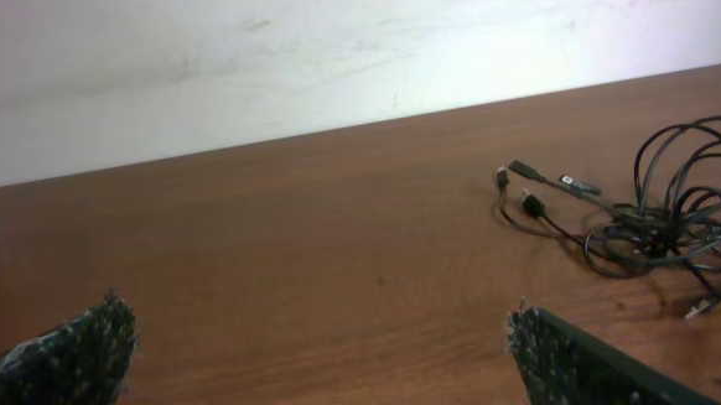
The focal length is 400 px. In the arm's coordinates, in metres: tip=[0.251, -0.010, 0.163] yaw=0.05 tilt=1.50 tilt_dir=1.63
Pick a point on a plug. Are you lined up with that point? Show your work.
Plug: at (532, 204)
Where the gripper would land if lowered vertically: below the picture
Gap right in the picture ≈ 0.171 m
Gap up in the picture ≈ 0.265 m
Picture right, in the arm's axes = (cos(yaw), sin(yaw)) = (cos(0.05), sin(0.05)) = (0.999, 0.050)
Picture up, in the arm's axes = (-sin(yaw), cos(yaw)) = (-0.050, 0.999)
Move = gap right * picture right + gap up * picture up = 0.171 * (0.999, 0.050) + 0.265 * (-0.050, 0.999) = (0.158, 0.273) m
Target = tip + move = (0.251, -0.010) + (0.158, 0.273) = (0.409, 0.263) m
Length of the move = sqrt(0.158^2 + 0.273^2) = 0.315 m
Lined up (within 0.02 m)? 0.315 >= 0.02, so no
